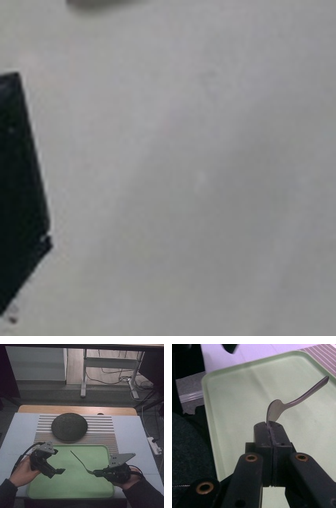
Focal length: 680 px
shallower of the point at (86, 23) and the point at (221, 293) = the point at (221, 293)
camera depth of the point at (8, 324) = 20.9 centimetres
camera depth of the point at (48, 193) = 22.4 centimetres
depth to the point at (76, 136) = 23.1 centimetres
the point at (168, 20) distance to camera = 24.6 centimetres
